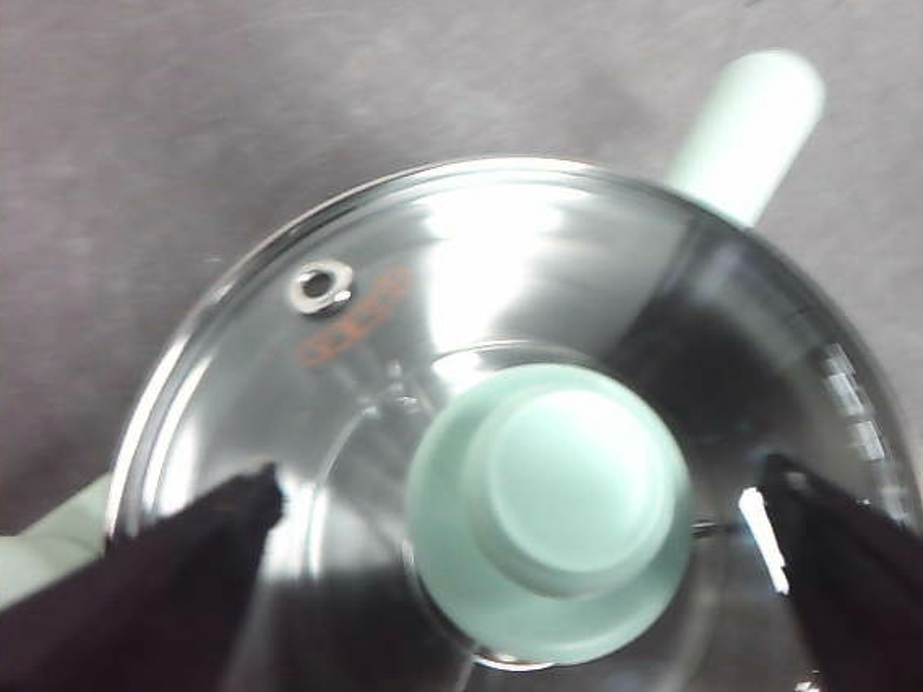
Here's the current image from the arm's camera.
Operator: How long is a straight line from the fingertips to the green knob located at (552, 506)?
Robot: The gap is 0.02m.
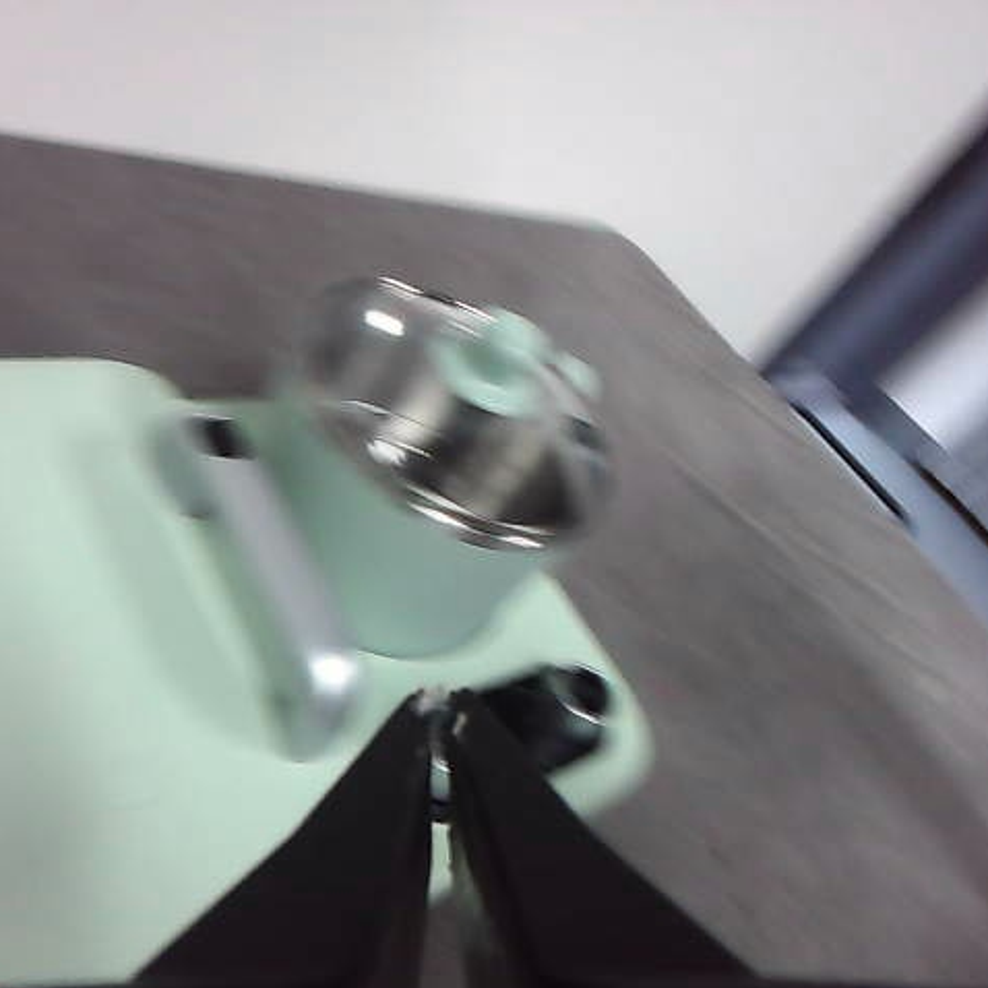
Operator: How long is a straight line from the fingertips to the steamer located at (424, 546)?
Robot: The gap is 0.25m.
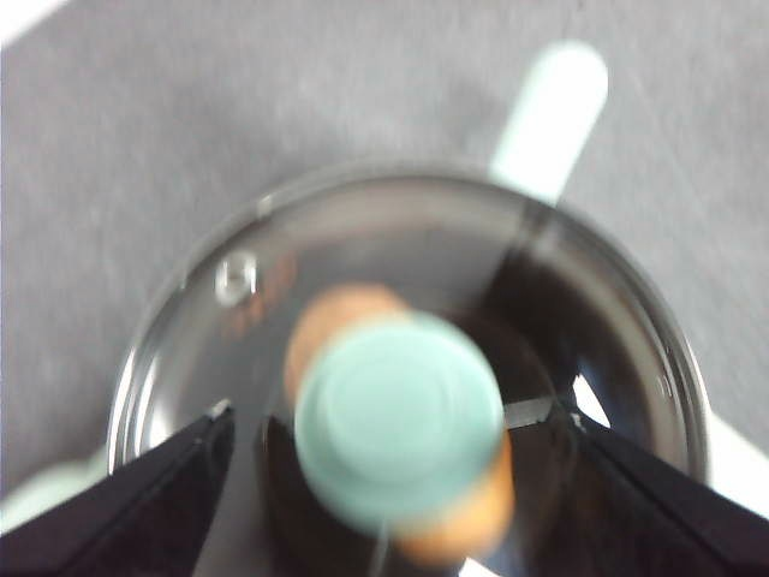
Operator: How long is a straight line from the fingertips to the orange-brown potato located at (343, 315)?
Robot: The gap is 0.05m.
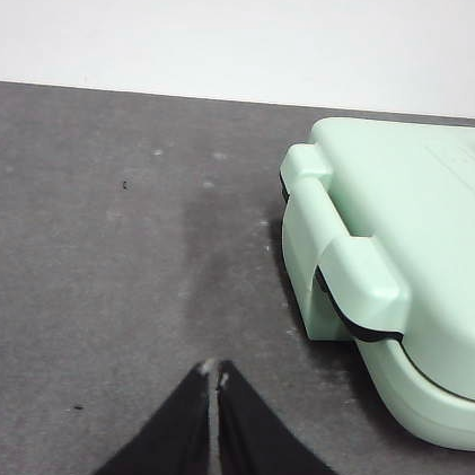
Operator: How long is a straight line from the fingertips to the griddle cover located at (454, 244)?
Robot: The gap is 0.17m.
